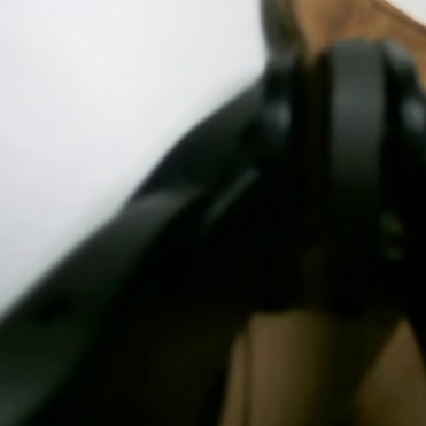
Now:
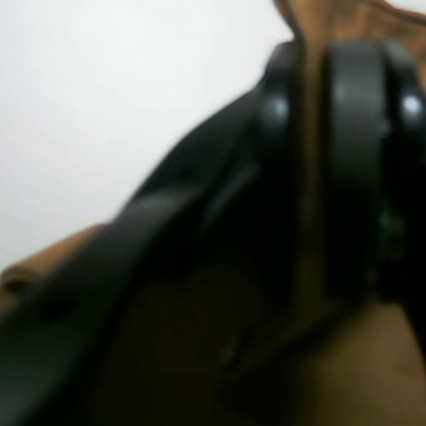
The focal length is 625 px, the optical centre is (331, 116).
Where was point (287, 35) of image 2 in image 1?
out of view
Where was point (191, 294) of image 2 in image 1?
on the gripper
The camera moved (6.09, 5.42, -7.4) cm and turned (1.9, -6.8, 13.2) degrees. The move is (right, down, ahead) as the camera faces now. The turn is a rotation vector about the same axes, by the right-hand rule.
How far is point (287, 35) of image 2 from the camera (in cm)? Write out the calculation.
In image 1: out of view, so can't triangulate
Depth by eye ≈ 18.6 cm
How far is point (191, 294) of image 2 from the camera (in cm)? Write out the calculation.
In image 1: it moves with the camera, so can't triangulate
Depth by eye ≈ 8.4 cm
